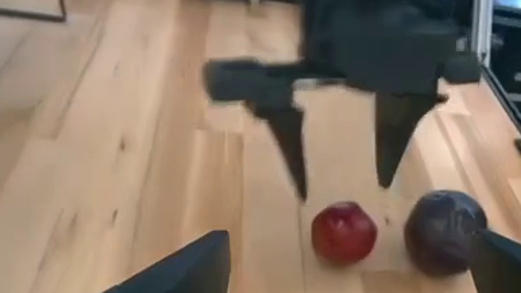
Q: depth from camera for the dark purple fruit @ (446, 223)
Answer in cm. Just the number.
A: 31.1
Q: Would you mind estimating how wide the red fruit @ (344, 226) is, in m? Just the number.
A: 0.046
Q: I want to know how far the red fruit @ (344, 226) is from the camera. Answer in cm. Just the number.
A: 30.7
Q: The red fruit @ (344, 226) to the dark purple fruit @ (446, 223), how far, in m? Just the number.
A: 0.072
